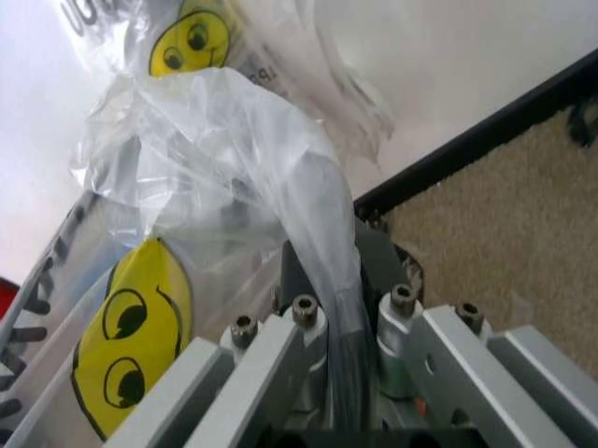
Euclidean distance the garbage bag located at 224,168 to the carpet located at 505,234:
17.2 inches
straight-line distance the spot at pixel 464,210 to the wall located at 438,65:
6.8 inches
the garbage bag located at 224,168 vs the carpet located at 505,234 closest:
the garbage bag
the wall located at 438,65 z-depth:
15.7 inches
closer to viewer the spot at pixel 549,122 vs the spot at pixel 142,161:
the spot at pixel 142,161
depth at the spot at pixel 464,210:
18.4 inches
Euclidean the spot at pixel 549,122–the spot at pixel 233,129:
20.1 inches
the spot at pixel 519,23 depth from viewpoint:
14.4 inches
